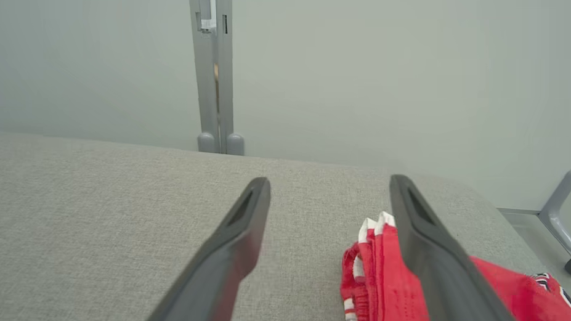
Q1. Which one is closer up, pixel (449, 249) or pixel (411, 85)?
A1. Pixel (449, 249), by the look of it.

Q2. Camera-to-pixel (347, 274) range (cm)? Roughly is fine.
A2. Looks like 25 centimetres.

Q3. In this photo, does pixel (149, 248) lie less than 10 centimetres from the point the shot was taken from?
A3. No

